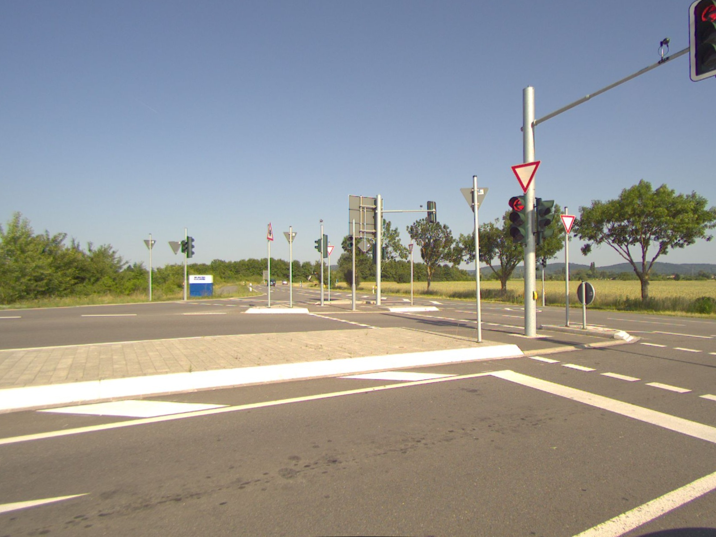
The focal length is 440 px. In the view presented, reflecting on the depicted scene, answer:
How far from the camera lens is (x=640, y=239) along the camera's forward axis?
1349 inches

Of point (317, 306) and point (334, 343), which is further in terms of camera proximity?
point (317, 306)

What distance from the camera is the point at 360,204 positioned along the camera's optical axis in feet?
82.5

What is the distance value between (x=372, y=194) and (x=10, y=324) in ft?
60.3

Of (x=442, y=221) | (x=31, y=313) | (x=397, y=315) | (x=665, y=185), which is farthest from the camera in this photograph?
(x=442, y=221)

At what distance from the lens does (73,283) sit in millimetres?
32905

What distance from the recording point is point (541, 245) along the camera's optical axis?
40.5 m

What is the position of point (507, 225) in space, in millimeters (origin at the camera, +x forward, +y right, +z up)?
(10936, 3749, 1030)

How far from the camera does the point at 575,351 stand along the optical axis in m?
8.32

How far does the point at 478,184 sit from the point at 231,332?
5.95 metres

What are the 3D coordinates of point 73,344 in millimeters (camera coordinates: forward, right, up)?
(7354, -4680, -1205)

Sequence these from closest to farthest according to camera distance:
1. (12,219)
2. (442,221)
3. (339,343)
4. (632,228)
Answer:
(339,343) → (12,219) → (632,228) → (442,221)

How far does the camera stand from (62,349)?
6.89m

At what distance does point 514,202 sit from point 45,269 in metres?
32.1

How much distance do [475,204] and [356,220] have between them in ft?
53.5

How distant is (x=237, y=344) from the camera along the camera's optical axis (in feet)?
25.5

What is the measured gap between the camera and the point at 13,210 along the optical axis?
28.2 meters

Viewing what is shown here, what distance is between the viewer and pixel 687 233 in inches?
1319

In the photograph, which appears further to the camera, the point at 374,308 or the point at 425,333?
the point at 374,308

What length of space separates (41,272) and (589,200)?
130ft

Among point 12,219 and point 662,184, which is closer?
point 12,219

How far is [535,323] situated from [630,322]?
4.07 meters

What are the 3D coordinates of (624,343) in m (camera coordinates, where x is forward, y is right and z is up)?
(9.31, 5.72, -1.54)
